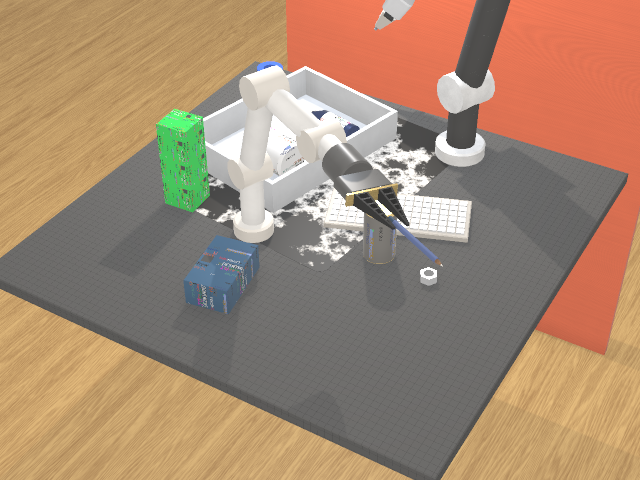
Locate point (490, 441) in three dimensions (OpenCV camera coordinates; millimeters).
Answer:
(436, 516, 2659)

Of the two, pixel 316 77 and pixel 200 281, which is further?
pixel 316 77

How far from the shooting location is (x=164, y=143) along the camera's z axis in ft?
7.026

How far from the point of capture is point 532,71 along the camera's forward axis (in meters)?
2.515

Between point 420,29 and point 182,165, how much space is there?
803mm

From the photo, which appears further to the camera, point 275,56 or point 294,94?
point 275,56

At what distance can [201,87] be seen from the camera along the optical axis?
4.031 m

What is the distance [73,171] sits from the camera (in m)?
3.596

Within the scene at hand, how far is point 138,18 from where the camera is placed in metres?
4.482

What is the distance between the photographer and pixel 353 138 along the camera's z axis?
231.5 cm

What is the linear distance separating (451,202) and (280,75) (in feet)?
1.763

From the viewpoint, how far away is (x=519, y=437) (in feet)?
8.756

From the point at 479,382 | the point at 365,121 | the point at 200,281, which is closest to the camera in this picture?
the point at 479,382

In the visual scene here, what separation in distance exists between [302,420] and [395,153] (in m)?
0.823

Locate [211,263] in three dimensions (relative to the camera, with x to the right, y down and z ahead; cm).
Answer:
(-20.9, 4.5, 200.2)

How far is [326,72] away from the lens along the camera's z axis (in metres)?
2.855

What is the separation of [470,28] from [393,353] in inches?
28.08
